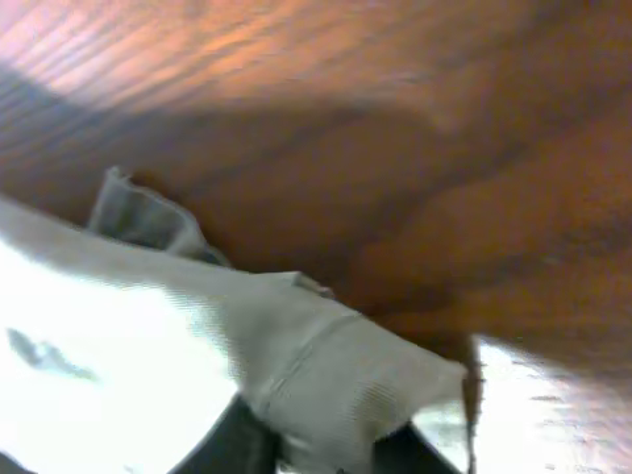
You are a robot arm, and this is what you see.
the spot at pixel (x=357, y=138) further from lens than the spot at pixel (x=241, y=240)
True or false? False
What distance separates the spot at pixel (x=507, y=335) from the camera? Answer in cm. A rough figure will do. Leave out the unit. 10
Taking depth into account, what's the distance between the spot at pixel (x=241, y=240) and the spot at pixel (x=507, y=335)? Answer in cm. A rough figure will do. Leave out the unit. 8
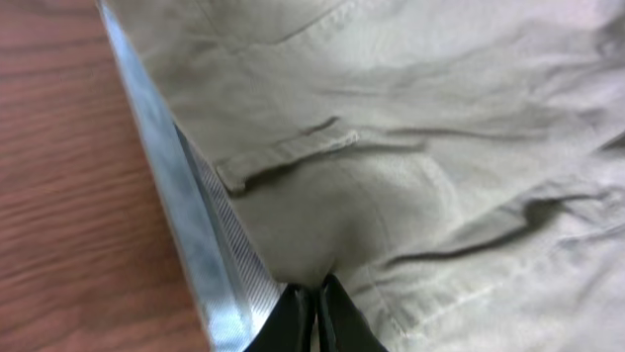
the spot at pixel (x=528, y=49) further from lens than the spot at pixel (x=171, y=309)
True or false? True
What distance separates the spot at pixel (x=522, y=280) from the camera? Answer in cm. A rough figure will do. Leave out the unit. 16
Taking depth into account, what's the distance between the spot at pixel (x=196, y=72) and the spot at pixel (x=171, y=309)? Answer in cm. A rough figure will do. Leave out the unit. 12
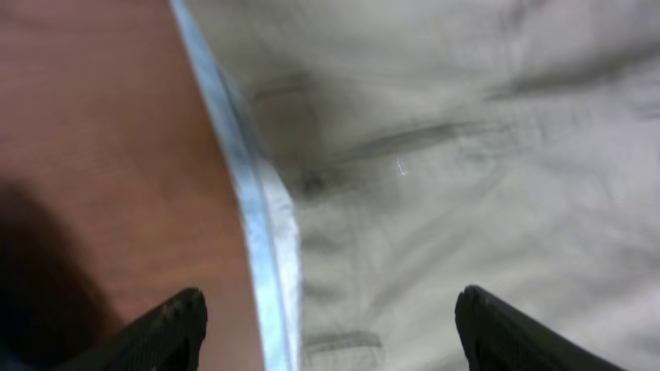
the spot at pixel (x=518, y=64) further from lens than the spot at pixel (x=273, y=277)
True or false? True
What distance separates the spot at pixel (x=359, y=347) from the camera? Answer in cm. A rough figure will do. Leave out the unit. 23
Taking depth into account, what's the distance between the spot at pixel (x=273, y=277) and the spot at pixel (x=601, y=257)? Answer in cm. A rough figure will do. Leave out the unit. 24
